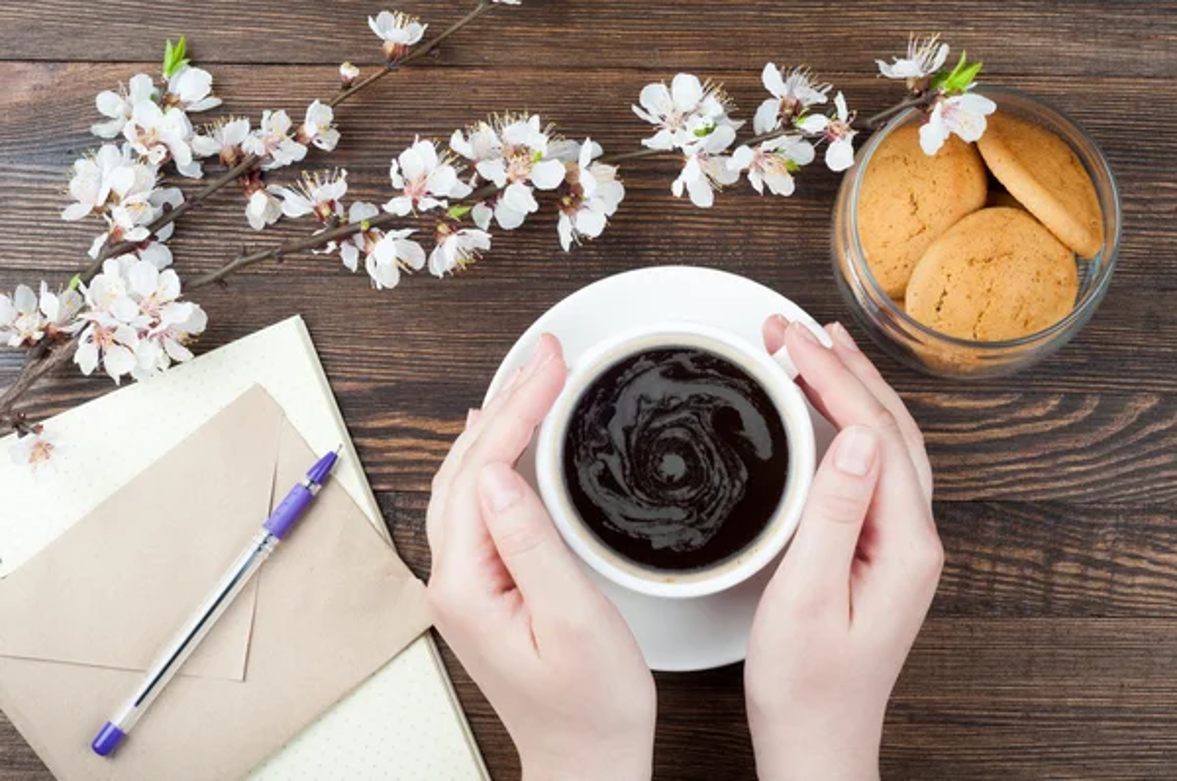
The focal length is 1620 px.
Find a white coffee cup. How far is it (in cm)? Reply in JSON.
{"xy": [756, 369], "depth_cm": 54.6}
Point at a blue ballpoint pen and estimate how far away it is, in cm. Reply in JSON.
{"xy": [216, 603], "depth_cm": 61.9}
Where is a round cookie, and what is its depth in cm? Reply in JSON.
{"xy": [993, 277], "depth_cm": 57.7}
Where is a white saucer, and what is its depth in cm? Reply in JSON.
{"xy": [628, 311], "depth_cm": 58.2}
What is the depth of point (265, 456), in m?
0.628
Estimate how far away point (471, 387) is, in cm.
62.9
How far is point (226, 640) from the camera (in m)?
0.622
